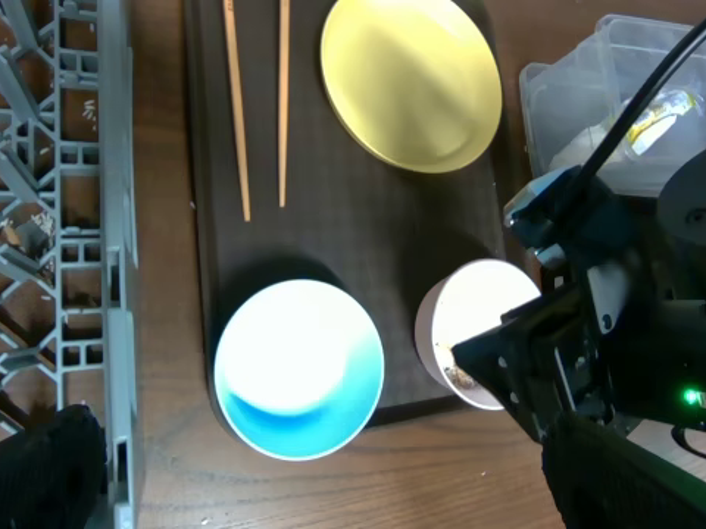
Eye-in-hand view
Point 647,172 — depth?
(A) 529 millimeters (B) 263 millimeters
(A) 529 millimeters

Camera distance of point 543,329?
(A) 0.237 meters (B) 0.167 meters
(A) 0.237 meters

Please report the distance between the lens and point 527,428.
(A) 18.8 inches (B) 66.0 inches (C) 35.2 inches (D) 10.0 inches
(D) 10.0 inches

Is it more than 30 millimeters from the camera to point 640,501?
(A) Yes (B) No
(A) Yes

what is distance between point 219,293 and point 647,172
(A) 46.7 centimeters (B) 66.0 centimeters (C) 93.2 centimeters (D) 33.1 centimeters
(A) 46.7 centimeters

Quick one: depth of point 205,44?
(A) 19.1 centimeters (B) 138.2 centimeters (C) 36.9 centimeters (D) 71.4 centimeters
(C) 36.9 centimeters

